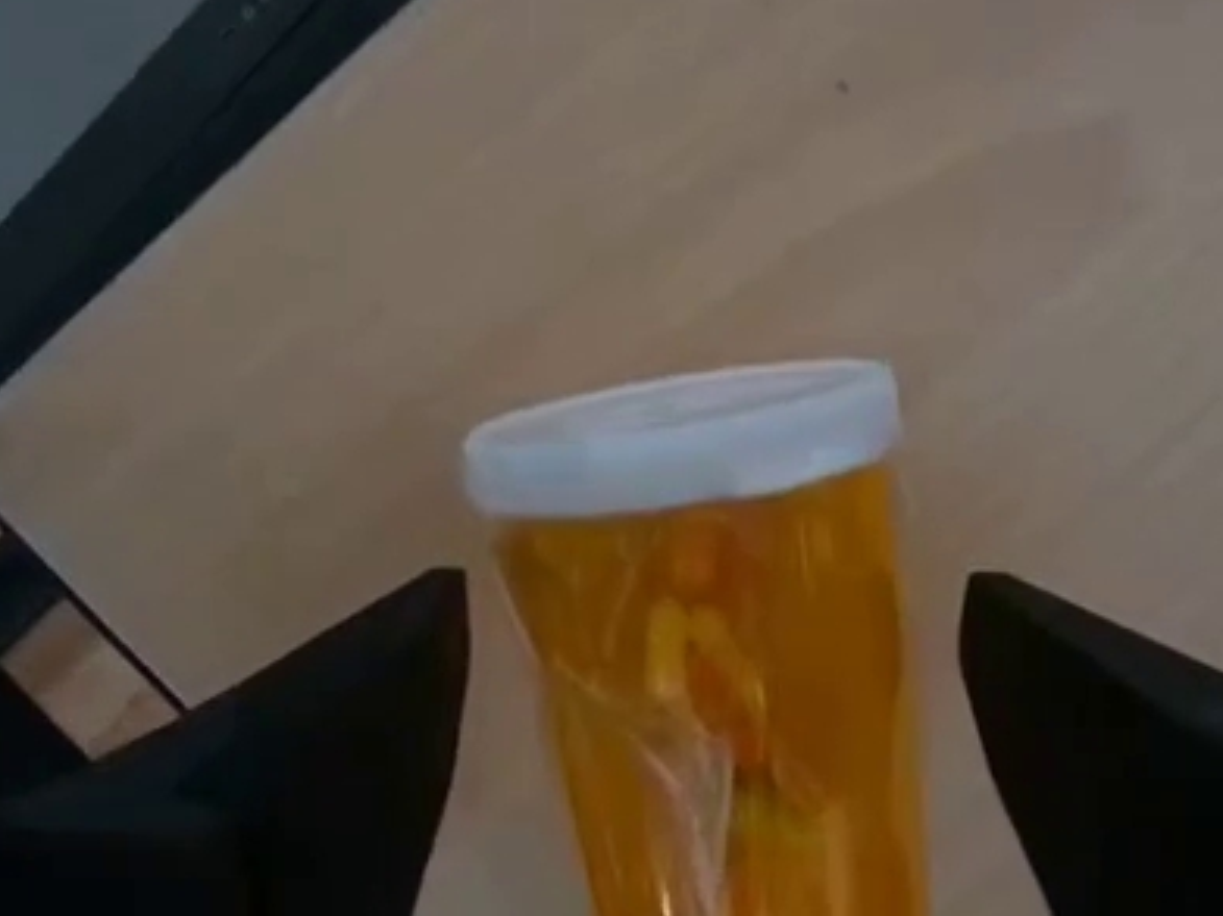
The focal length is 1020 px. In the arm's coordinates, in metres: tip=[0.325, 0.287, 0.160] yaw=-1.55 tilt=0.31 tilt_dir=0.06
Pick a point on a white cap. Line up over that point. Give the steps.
White cap: pixel (683, 442)
Going straight down, the gripper lands at: (735, 625)
Offset right in the picture ≈ -0.006 m
Offset up in the picture ≈ 0.019 m
Picture right, in the arm's axes = (cos(yaw), sin(yaw)) = (cos(-1.55), sin(-1.55)) = (0.021, -1.000)
Picture up, in the arm's axes = (-sin(yaw), cos(yaw)) = (1.000, 0.021)
Move = offset right * picture right + offset up * picture up = -0.006 * (0.021, -1.000) + 0.019 * (1.000, 0.021) = (0.019, 0.006) m
Goal = tip + move = (0.325, 0.287) + (0.019, 0.006) = (0.344, 0.293) m
Length of the move = sqrt(0.019^2 + 0.006^2) = 0.01992 m
Lined up before the move (within 0.02 m)? 0.01992 < 0.02, so yes
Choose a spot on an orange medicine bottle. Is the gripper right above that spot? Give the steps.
Orange medicine bottle: pixel (714, 723)
Going straight down, the gripper lands at: (735, 625)
Offset right in the picture ≈ -0.002 m
Offset up in the picture ≈ -0.011 m
Picture right, in the arm's axes = (cos(yaw), sin(yaw)) = (cos(-1.55), sin(-1.55)) = (0.021, -1.000)
Picture up, in the arm's axes = (-sin(yaw), cos(yaw)) = (1.000, 0.021)
Move = offset right * picture right + offset up * picture up = -0.002 * (0.021, -1.000) + (-0.011) * (1.000, 0.021) = (-0.011, 0.002) m
Goal = tip + move = (0.325, 0.287) + (-0.011, 0.002) = (0.314, 0.289) m
Length of the move = sqrt((-0.011)^2 + 0.002^2) = 0.011 m
Lined up (within 0.02 m)? 0.011 < 0.02, so yes
